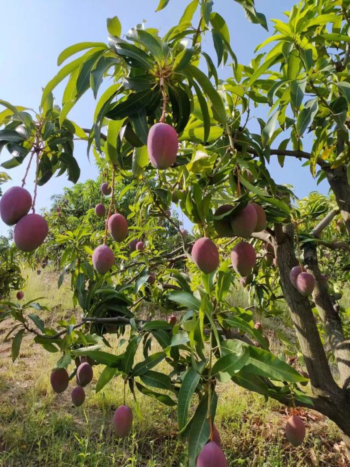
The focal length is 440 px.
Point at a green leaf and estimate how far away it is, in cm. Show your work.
Pixel: (271, 366)
Edge pixels: (249, 357), (306, 380)
Apparent size = sqrt((306 - 249)^2 + (380 - 357)^2) = 61 px
Actual size ≈ 14.3 cm
Distance from the camera = focal length * actual size / apparent size = 440 * 14.3 / 61 = 103.1 cm
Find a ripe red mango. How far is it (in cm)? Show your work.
Pixel: (162, 146)
Edge pixels: (162, 123), (162, 168)
Apparent size = 168 - 123 = 45 px
Actual size ≈ 10.1 cm
Distance from the camera = focal length * actual size / apparent size = 440 * 10.1 / 45 = 98.8 cm
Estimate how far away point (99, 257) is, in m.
1.41
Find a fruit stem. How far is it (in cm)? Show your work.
Pixel: (110, 206)
Edge pixels: (104, 244), (114, 167)
Apparent size = sqrt((114 - 104)^2 + (244 - 167)^2) = 78 px
Actual size ≈ 22.6 cm
Distance from the camera = focal length * actual size / apparent size = 440 * 22.6 / 78 = 127.5 cm
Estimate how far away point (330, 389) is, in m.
1.83
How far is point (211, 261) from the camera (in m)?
1.13
